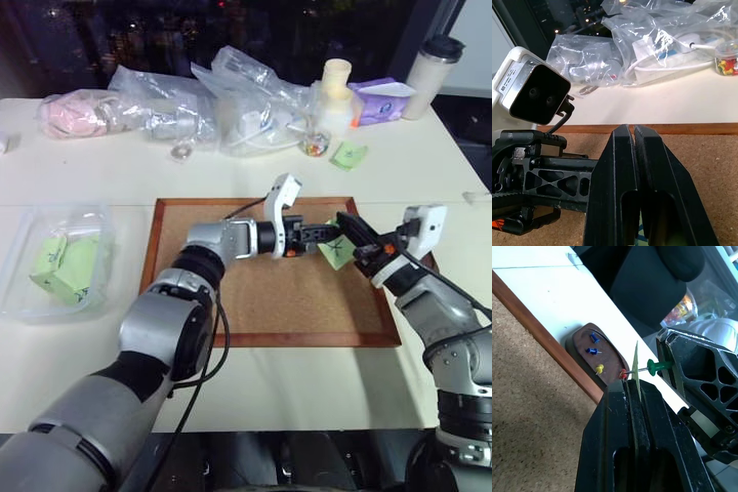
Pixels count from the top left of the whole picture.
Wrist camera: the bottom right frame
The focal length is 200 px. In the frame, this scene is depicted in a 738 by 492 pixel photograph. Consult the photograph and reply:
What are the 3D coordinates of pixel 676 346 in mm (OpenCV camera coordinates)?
(25, -9, 83)

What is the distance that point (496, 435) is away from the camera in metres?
0.110

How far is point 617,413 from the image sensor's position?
6.5 cm

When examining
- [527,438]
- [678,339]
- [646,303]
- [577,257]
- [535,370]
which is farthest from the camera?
[646,303]

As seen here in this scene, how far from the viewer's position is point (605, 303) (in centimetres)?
46.1

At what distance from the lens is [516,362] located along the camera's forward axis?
149 mm

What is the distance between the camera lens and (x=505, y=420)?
4.68 inches

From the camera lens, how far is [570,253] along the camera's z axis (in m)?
0.445

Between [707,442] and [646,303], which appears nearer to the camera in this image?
[707,442]

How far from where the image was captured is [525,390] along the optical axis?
0.142m

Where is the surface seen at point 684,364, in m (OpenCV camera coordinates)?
(0.030, -0.002, 0.087)

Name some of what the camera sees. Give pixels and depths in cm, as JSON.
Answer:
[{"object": "green note", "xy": [636, 368], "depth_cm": 9.9}, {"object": "tray", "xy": [595, 353], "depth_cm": 25.2}, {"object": "green pushpin", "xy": [659, 366], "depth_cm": 8.8}]

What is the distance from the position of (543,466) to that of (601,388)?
11.1 centimetres

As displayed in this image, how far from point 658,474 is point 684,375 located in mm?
44

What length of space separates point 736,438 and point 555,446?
11.4 cm

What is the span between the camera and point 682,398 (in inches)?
3.75

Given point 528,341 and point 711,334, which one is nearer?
point 528,341

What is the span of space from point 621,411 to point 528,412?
0.093 meters
